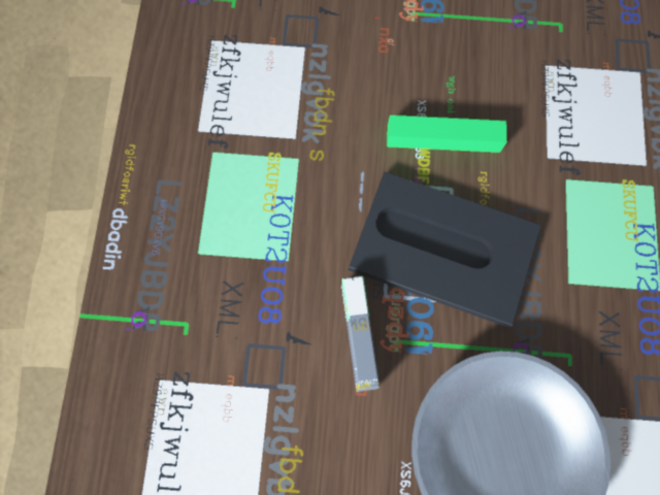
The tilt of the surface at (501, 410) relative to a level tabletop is 0°.
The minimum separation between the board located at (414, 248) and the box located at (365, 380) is 0.6 cm.
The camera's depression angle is 74°.
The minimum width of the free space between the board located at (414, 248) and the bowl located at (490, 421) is 2.1 cm.
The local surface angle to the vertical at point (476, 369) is 42°.
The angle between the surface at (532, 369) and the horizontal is 51°.
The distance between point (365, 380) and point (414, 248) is 9.0 cm.
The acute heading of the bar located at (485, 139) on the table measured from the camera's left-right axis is 3°.
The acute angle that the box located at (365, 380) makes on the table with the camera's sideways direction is 82°.
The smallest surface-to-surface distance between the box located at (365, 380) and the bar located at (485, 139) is 9.7 cm.
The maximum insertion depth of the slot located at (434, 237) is 0.8 cm.
